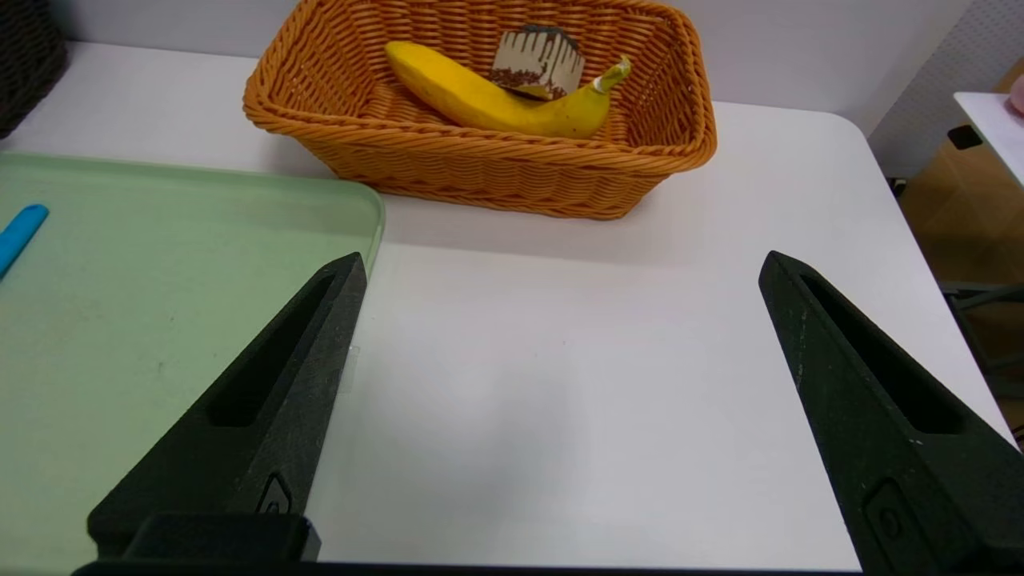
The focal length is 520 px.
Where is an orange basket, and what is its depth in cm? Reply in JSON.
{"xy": [329, 98], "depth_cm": 39.5}
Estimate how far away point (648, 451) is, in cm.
28.9
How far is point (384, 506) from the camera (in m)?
0.263
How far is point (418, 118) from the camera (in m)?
0.425
